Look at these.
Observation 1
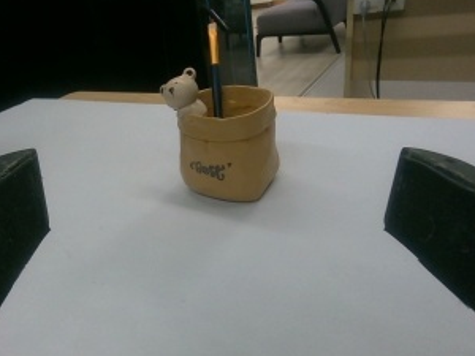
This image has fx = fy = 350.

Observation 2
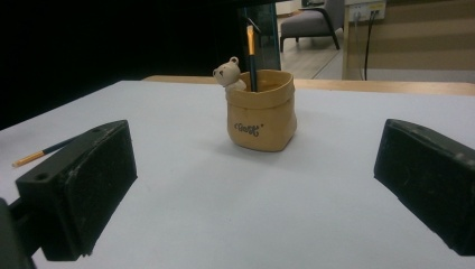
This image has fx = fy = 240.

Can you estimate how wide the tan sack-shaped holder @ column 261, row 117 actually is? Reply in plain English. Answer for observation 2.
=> To fit around the tan sack-shaped holder @ column 261, row 117, the fingers should spread 7.5 cm.
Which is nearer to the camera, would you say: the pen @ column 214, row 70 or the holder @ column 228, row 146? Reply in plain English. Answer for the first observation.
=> Of the holder @ column 228, row 146 and the pen @ column 214, row 70, the one nearer the lens is the holder.
